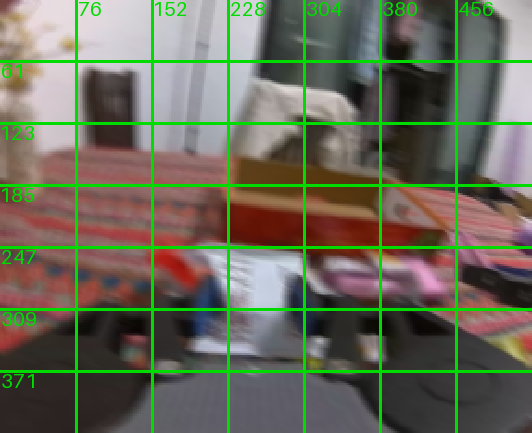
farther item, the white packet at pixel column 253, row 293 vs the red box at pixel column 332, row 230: The red box
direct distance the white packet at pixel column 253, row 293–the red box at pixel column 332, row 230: 24.0 cm
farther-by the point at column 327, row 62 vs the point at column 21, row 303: 177.0 cm
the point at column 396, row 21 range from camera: 219.0 cm
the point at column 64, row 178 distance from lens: 48.0 cm
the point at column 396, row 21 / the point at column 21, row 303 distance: 318.5 cm
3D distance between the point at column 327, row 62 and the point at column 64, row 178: 204.0 cm
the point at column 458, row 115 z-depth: 219.2 cm
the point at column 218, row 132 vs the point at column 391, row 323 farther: The point at column 218, row 132
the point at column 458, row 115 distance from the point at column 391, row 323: 290.9 cm
